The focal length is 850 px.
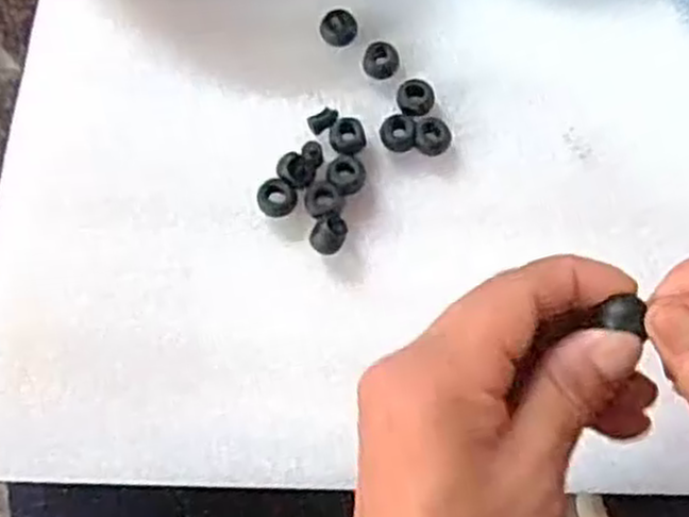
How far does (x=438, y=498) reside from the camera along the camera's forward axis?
8.99 inches

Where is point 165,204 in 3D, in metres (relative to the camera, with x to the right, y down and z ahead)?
(-0.082, -0.025, 0.400)

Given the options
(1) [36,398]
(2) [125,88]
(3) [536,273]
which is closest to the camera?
(3) [536,273]

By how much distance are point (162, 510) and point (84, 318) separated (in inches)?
5.39

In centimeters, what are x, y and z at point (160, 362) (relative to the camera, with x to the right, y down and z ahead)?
(-7.9, 4.4, 38.0)

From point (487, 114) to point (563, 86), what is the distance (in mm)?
39

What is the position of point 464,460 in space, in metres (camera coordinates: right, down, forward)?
(0.032, 0.054, 0.229)

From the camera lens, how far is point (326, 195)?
39.0cm

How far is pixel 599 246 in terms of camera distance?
383 millimetres

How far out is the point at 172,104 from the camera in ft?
1.364

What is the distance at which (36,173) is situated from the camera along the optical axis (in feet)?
1.309

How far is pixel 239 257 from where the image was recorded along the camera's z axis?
1.290ft

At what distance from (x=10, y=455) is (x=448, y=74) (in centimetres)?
25.6

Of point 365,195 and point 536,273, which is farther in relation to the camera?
point 365,195

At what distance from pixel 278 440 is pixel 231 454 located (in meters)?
0.020

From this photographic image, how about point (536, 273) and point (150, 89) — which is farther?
point (150, 89)

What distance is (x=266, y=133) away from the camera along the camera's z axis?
411mm

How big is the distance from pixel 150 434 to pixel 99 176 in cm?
12.0

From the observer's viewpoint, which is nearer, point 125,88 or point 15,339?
point 15,339

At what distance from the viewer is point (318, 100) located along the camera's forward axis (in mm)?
412

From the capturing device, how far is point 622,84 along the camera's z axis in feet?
1.309

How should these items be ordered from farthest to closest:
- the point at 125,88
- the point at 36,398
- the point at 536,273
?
the point at 125,88 > the point at 36,398 > the point at 536,273

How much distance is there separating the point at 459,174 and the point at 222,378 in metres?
0.142
